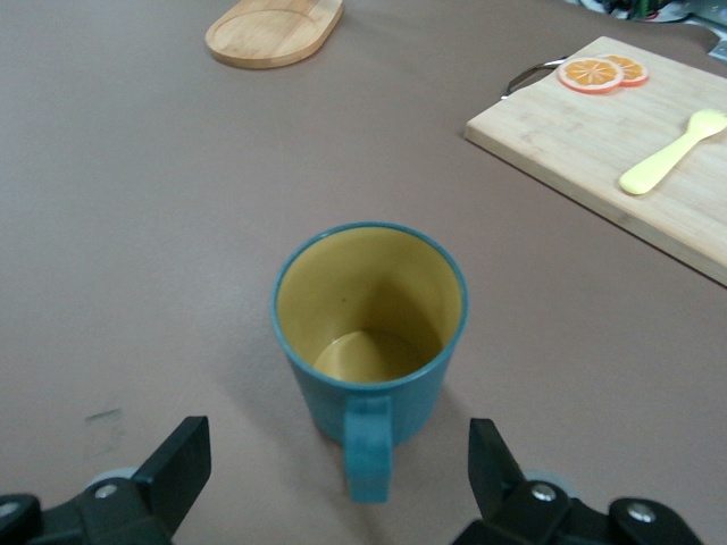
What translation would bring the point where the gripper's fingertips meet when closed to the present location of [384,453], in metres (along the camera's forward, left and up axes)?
(-0.004, -0.017, -0.002)

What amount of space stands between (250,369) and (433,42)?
0.438 metres

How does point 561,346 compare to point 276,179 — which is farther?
point 276,179

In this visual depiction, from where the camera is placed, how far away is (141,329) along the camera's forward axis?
0.285m

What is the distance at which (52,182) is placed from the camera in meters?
0.373

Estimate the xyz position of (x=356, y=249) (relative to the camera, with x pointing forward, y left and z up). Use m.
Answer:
(0.213, 0.005, 0.014)

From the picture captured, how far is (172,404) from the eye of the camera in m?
0.254

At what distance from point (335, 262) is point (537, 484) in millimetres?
135

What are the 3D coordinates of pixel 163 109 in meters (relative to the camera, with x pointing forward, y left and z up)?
(0.437, 0.204, 0.168)

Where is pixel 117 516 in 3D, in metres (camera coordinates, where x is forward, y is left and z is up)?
(0.095, 0.054, -0.052)

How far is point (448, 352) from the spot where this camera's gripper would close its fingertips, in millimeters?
53

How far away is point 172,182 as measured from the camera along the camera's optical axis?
371 millimetres

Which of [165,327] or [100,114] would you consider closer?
[165,327]

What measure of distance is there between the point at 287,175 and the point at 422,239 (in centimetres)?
20.9

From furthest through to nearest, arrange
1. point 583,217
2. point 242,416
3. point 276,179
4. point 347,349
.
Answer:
point 276,179, point 583,217, point 347,349, point 242,416

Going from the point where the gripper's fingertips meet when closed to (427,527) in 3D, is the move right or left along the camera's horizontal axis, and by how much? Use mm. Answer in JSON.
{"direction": "right", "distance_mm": 40}

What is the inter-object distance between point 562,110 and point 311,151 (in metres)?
0.231

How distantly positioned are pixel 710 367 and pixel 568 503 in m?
0.230

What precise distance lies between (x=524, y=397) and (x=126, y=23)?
634mm

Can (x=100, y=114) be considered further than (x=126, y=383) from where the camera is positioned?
Yes

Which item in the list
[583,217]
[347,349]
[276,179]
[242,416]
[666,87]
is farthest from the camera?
[666,87]

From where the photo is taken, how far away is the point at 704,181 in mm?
339

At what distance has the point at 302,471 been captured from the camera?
232 millimetres

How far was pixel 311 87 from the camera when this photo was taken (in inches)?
17.98

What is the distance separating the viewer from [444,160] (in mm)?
383

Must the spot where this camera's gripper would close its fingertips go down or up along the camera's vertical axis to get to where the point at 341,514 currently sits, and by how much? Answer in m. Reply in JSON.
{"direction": "down", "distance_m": 0.057}

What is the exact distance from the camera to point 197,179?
37.3cm
